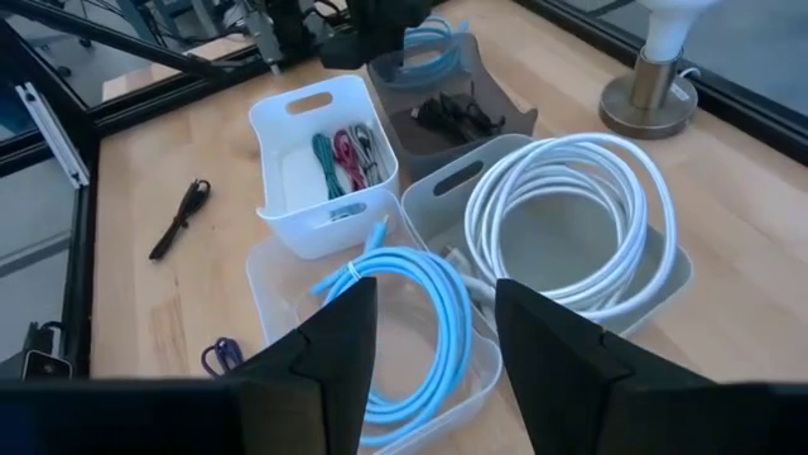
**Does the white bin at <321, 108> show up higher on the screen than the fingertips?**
Yes.

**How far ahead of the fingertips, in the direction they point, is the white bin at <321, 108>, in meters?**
Approx. 0.432 m.

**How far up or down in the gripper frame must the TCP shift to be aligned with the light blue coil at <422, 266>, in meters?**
You'd move 0.084 m down.

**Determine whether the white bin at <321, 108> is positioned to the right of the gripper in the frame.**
No

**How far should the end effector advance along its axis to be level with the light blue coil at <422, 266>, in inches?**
7.5 in in the pointing direction.

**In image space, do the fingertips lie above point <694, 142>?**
No.

